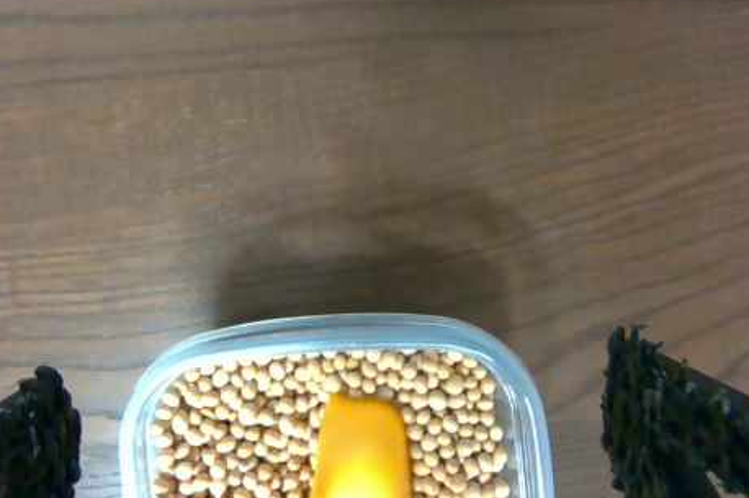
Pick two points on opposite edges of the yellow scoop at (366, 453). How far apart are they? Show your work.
Physical size ≈ 3.3 cm
Edges: (318, 453), (406, 453)
Size in the image = 406 − 318 = 88 px
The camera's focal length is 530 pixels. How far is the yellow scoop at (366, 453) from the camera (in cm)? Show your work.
Distance = focal length × physical size / size in the image = 530 × 3.3 / 88 = 19.9 cm
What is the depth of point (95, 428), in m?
0.277
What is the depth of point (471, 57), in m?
0.260
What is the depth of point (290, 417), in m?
0.214
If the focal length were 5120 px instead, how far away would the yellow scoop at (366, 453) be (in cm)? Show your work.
Distance = focal length × physical size / size in the image = 5120 × 3.3 / 88 = 192.0 cm
